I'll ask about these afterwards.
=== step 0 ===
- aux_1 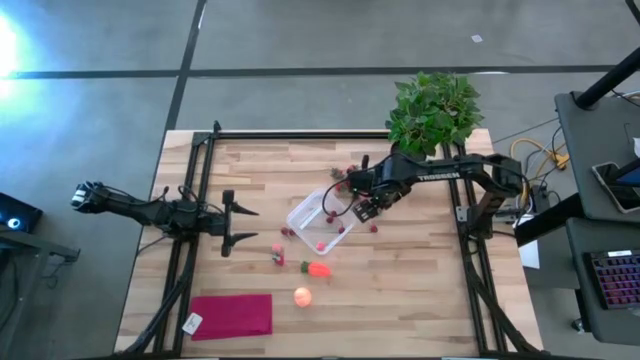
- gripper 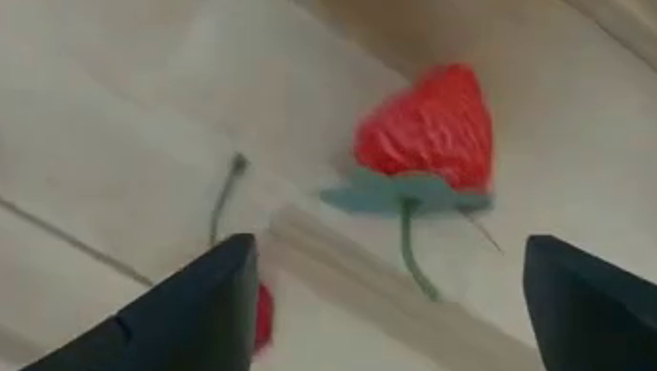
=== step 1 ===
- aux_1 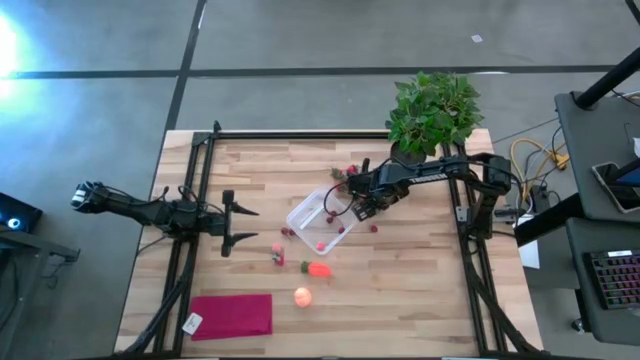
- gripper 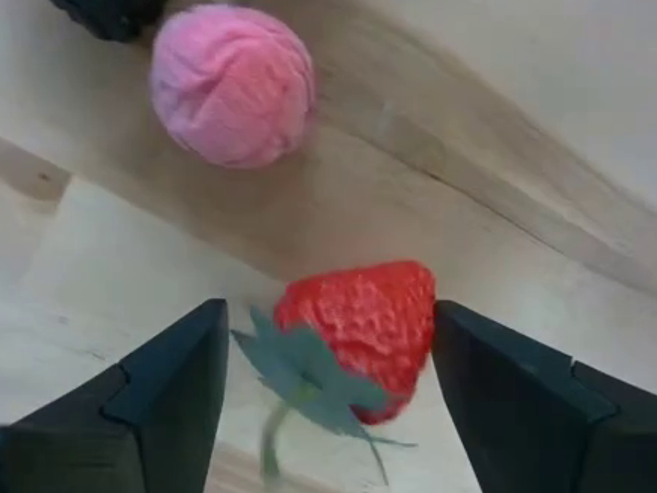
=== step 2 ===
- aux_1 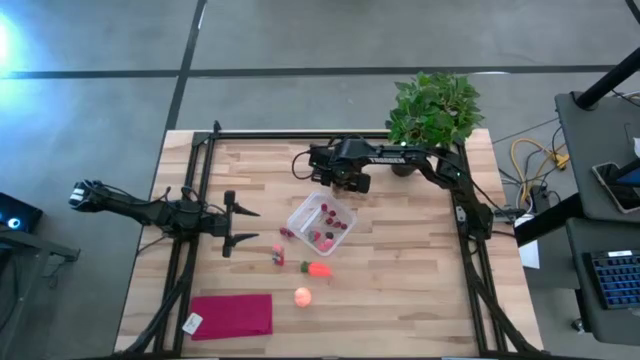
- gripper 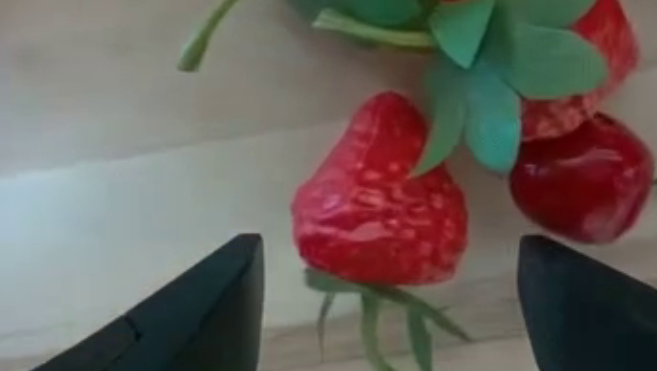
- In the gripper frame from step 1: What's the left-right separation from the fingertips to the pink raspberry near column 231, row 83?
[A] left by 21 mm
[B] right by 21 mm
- A
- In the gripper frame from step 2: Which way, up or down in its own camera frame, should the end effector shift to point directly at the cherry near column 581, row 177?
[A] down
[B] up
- B
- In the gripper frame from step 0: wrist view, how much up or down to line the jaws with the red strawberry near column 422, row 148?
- Up by 10 mm
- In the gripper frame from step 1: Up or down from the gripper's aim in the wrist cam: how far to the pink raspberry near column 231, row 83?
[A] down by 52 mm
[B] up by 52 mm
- B
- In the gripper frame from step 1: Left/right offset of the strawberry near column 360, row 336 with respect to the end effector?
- Right by 2 mm
